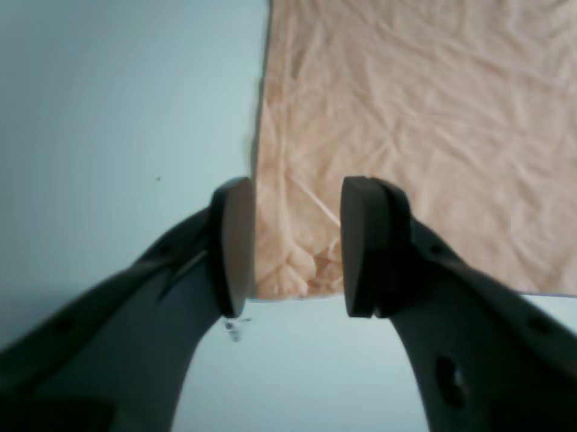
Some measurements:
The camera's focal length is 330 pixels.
- What's nearer the camera in this picture, the spot at pixel column 481, row 159 or the spot at pixel column 177, row 17?
(A) the spot at pixel column 177, row 17
(B) the spot at pixel column 481, row 159
- B
- how far away is the spot at pixel column 228, row 324 from the camera in this shot
(A) 43.1 cm
(B) 21.5 cm
(C) 173.0 cm
(D) 86.3 cm
- B
- Out of the spot at pixel column 558, row 279 and the shirt @ column 455, row 150, which is closer in?
(A) the spot at pixel column 558, row 279
(B) the shirt @ column 455, row 150
- A
